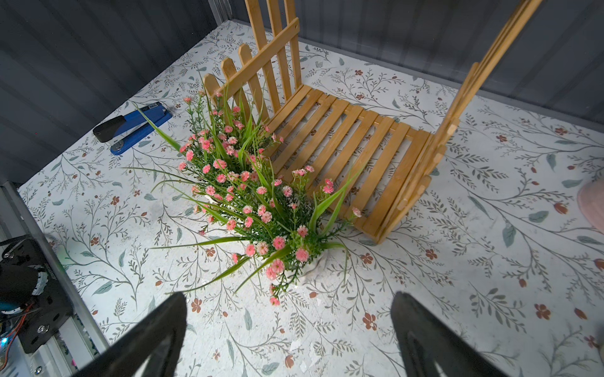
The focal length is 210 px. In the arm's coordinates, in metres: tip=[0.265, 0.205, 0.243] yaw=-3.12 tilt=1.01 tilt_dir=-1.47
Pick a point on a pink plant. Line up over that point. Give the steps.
Pink plant: pixel (300, 254)
Spot straight below the gripper: (316, 318)
Error right in the picture ≈ -0.003 m
Error up in the picture ≈ 0.036 m
Picture right, in the arm's axes = (cos(yaw), sin(yaw)) = (cos(-3.12), sin(-3.12)) = (-1.000, -0.022)
Picture up, in the arm's axes = (-sin(yaw), cos(yaw)) = (0.022, -1.000)
Move = error right * picture right + error up * picture up = -0.003 * (-1.000, -0.022) + 0.036 * (0.022, -1.000) = (0.004, -0.036) m
Goal = tip + move = (0.265, 0.205) + (0.004, -0.036) = (0.269, 0.169) m
Distance to move = sqrt(0.004^2 + (-0.036)^2) = 0.036 m
Lined up already (within 0.02 m)? 0.036 >= 0.02, so no
